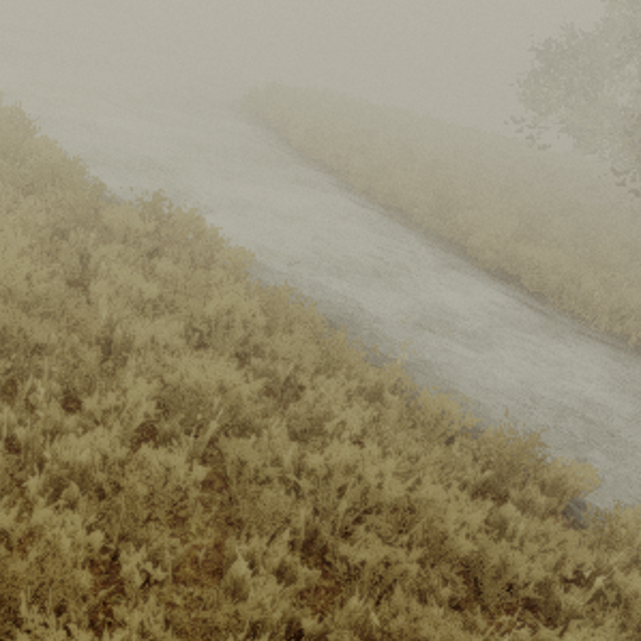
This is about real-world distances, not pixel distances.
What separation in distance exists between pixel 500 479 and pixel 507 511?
2.06ft

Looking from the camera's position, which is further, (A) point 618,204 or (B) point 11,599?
(A) point 618,204

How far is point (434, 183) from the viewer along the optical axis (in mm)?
17706

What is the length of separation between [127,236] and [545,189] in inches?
724

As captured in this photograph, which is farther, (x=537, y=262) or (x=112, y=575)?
(x=537, y=262)

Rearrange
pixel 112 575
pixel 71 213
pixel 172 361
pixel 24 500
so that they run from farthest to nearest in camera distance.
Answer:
pixel 71 213
pixel 172 361
pixel 24 500
pixel 112 575

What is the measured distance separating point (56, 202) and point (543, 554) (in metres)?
6.61

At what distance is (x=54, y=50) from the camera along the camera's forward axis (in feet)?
83.6

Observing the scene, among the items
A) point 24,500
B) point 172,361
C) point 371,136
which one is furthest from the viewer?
point 371,136

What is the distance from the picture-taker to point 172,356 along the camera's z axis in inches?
242

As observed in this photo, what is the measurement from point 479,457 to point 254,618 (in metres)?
3.08

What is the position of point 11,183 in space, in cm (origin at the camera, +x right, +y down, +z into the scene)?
(-419, -185, 895)

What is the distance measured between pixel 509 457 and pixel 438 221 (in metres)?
9.91

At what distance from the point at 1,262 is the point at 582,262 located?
11.5 metres

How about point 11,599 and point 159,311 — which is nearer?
point 11,599

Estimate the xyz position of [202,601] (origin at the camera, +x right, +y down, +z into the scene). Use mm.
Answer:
(-728, 1715, 4024)

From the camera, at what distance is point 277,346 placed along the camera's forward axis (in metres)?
6.95

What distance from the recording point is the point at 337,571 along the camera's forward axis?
4.60 metres

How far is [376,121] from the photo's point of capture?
2657 centimetres

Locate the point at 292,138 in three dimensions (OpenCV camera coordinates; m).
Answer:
(-0.90, -5.08, 19.71)

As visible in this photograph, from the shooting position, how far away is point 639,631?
519 centimetres

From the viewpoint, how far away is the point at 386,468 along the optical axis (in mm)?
4895
